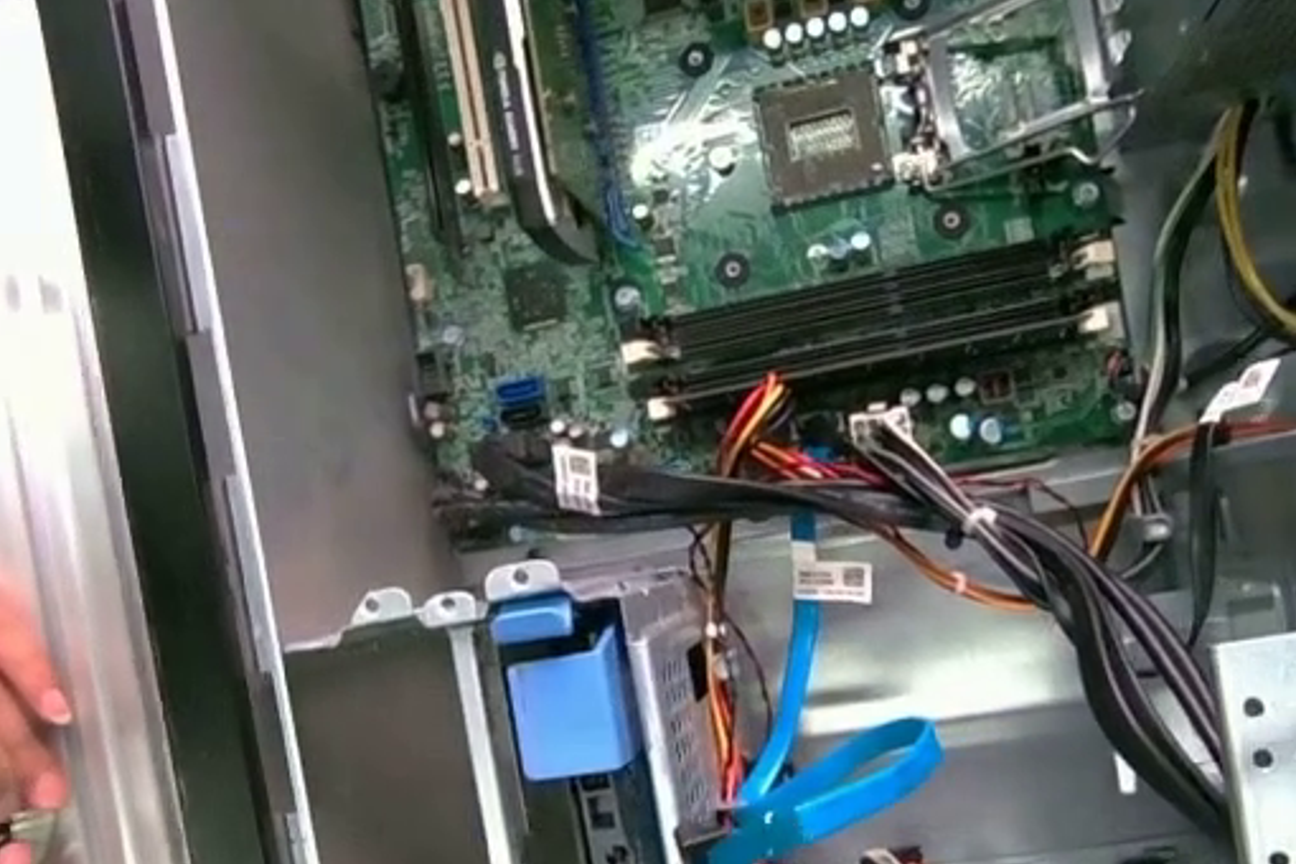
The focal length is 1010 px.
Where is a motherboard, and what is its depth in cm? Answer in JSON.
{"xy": [687, 176], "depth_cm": 35.1}
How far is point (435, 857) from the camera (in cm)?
32.3
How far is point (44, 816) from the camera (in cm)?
41.9
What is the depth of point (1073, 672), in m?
0.350
